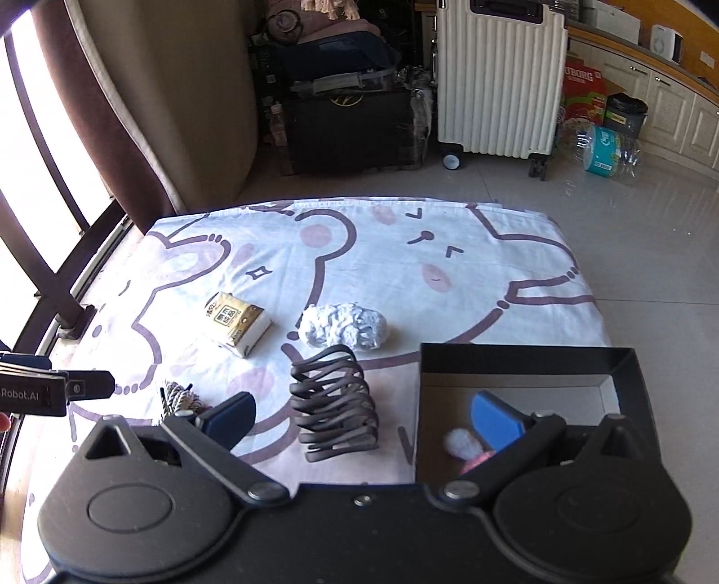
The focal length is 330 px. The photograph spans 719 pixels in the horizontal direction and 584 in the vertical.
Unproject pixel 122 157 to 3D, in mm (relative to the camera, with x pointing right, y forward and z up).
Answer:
(-420, 418, 266)

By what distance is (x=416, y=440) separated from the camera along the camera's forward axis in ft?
0.656

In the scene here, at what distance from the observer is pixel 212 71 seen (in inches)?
22.76

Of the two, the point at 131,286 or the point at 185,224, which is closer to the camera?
the point at 131,286

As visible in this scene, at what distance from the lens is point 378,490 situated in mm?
57

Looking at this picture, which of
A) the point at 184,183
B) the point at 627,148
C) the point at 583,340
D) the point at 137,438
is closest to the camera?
the point at 137,438

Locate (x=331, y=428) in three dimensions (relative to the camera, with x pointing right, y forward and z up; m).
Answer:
(-0.026, 0.237, -0.086)

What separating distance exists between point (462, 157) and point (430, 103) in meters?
0.225

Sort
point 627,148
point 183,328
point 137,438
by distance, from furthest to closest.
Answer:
point 627,148 > point 183,328 > point 137,438

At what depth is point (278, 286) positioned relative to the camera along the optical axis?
1.289ft

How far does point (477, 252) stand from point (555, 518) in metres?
0.396

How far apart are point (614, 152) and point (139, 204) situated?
50.92 inches

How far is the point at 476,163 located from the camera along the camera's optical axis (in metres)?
0.906

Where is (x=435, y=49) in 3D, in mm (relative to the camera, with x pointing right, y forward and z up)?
(179, 653, 676)

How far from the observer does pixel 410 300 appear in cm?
36.4

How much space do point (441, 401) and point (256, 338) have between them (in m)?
0.197

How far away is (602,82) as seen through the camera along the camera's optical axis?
77.6 cm

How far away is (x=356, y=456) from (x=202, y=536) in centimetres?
23.6

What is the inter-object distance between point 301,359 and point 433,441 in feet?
0.492

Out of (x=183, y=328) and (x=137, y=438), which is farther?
(x=183, y=328)

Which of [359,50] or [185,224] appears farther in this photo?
[359,50]

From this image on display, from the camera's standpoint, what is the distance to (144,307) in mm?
399

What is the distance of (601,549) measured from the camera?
1.30 inches
